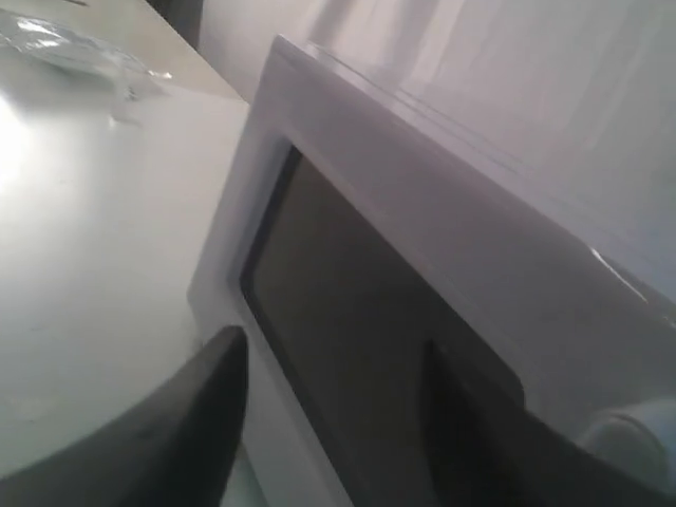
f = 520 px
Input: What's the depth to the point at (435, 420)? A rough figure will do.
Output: Looks like 10 cm.
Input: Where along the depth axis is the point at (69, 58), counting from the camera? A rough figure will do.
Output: It's 77 cm away.
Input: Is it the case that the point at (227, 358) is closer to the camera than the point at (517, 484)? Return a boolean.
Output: false
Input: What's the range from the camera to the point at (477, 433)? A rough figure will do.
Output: Around 8 cm.
